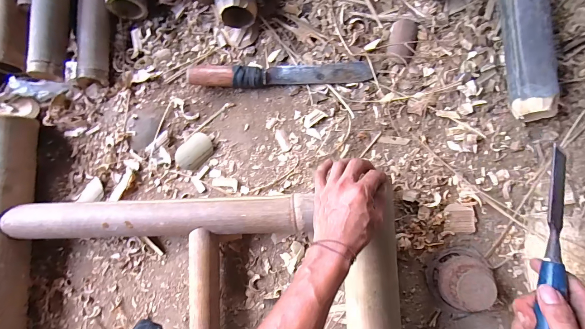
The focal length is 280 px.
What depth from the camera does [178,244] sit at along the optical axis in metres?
0.502

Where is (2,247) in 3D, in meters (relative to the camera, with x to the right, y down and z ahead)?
(-0.467, 0.133, 0.458)

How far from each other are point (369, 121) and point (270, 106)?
18.3 cm

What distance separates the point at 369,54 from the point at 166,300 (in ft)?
1.849

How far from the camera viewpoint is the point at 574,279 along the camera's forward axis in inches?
11.45

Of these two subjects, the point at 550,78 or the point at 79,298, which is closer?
the point at 550,78

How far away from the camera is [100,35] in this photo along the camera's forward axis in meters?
0.523

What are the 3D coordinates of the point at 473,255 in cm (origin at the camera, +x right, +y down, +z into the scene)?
(29.2, 14.7, 45.8)

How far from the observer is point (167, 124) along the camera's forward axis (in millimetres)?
518

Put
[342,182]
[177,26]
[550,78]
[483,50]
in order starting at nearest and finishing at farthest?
1. [342,182]
2. [550,78]
3. [483,50]
4. [177,26]

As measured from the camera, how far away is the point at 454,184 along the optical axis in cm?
48.0

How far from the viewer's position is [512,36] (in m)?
0.451

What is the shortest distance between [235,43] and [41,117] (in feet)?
1.265

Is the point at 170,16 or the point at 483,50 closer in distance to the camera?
the point at 483,50

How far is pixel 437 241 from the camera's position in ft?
1.549

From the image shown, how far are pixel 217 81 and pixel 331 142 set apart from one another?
22.8 cm

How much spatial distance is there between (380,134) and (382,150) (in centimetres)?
2.9

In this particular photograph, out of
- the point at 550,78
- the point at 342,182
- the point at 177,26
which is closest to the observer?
the point at 342,182

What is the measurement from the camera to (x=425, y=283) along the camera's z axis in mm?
461

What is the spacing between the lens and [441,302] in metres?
0.453

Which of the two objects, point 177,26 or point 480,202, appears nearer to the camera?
point 480,202

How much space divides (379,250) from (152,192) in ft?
1.322

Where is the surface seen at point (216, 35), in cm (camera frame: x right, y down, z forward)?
(-14.3, -24.5, 53.7)
